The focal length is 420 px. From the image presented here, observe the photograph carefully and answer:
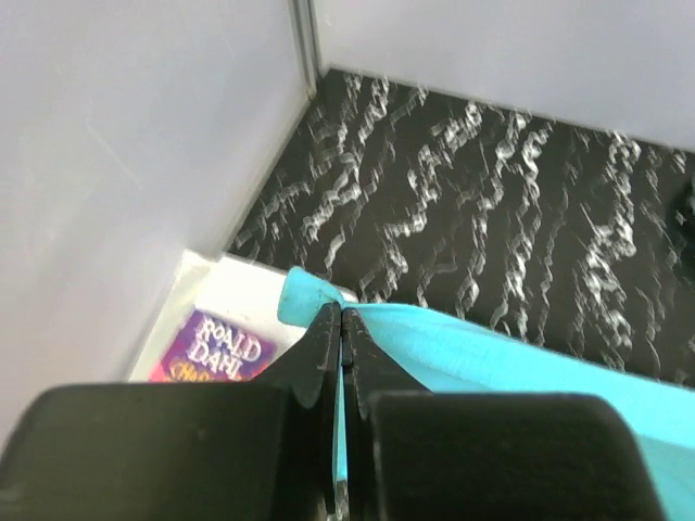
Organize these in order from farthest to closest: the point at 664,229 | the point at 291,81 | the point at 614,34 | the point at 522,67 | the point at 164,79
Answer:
the point at 291,81 → the point at 522,67 → the point at 664,229 → the point at 614,34 → the point at 164,79

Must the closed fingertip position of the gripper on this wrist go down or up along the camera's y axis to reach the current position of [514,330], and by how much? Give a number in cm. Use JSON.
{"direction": "down", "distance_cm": 6.5}

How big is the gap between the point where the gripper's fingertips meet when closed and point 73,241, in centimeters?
36.9

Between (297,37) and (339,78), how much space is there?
3.95 inches

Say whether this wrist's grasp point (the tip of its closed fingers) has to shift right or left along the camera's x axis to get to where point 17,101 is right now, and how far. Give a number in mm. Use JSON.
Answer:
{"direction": "left", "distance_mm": 249}

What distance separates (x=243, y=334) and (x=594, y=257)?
1.568ft

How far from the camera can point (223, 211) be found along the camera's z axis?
2.056ft

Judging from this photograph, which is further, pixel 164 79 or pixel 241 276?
pixel 241 276

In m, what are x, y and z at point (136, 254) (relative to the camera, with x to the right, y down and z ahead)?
(-0.249, -0.012, 0.493)

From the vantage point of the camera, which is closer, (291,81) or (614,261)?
(614,261)

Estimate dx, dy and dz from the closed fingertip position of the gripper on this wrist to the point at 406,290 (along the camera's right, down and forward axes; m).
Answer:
(0.079, 0.015, 0.419)

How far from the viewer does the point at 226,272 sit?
1.914 ft

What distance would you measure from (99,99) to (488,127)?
549 mm

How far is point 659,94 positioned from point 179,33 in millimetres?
635

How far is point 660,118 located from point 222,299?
68.4 centimetres

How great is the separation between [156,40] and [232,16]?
13.7 centimetres

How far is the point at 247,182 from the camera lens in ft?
2.140

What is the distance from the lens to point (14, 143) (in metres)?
0.325

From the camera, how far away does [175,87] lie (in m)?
0.466

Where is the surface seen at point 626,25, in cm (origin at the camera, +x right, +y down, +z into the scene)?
(35.0, -30.3, 53.0)

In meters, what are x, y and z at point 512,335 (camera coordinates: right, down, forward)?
(0.207, 0.091, 0.536)

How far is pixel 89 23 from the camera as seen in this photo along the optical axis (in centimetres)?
35.0

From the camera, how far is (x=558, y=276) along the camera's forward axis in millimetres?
567

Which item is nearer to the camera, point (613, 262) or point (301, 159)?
point (613, 262)

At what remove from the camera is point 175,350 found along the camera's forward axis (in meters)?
0.515

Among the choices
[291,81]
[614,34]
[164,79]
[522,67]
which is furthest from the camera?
[291,81]

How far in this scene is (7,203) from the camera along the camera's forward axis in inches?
13.14
